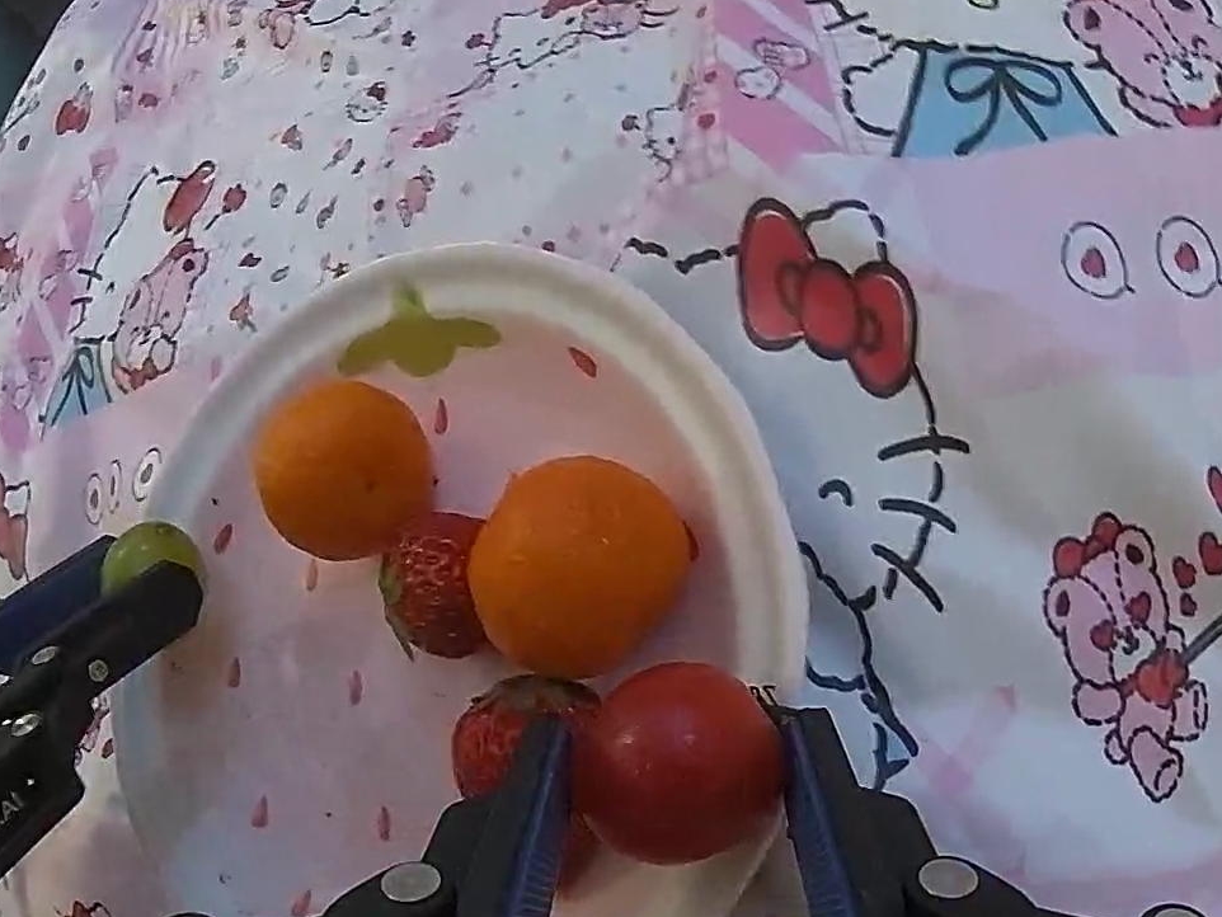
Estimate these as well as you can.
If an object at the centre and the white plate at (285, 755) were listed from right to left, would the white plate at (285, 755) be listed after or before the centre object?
After
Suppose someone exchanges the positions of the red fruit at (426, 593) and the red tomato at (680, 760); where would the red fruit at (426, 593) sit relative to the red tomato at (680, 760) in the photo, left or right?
Right
